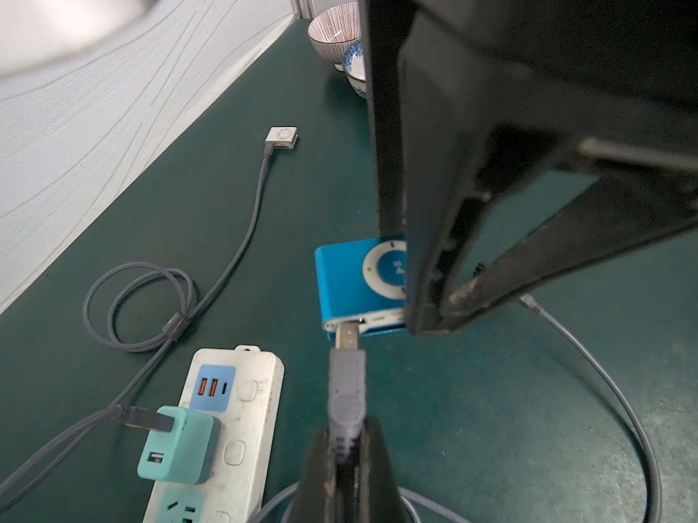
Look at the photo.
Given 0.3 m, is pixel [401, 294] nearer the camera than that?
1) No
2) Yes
2)
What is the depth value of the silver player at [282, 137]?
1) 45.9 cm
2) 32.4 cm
1)
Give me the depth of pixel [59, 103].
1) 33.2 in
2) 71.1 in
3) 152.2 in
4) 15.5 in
4)
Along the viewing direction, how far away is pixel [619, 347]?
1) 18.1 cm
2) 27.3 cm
2)
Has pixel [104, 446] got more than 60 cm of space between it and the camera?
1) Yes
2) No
2)
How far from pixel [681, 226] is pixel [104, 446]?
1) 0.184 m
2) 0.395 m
2)
